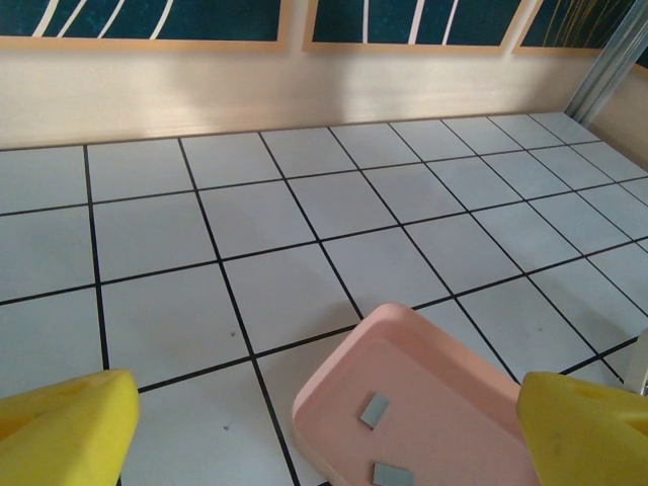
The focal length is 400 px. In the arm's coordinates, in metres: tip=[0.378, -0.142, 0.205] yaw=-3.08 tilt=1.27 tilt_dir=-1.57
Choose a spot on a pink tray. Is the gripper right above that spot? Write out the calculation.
Pink tray: at (449, 429)
Spot straight below the gripper: below the image
Gap right in the image: about 0.129 m
Gap up in the image: about 0.073 m
Image right, in the arm's axes = (cos(yaw), sin(yaw)) = (cos(-3.08), sin(-3.08)) = (-0.998, -0.062)
Image up, in the arm's axes = (-sin(yaw), cos(yaw)) = (0.062, -0.998)
Move = gap right * image right + gap up * image up = 0.129 * (-0.998, -0.062) + 0.073 * (0.062, -0.998) = (-0.124, -0.081) m
Goal = tip + move = (0.378, -0.142) + (-0.124, -0.081) = (0.254, -0.223) m
Length of the move = sqrt((-0.124)^2 + (-0.081)^2) = 0.148 m
Lined up (within 0.02 m)? 0.148 >= 0.02, so no
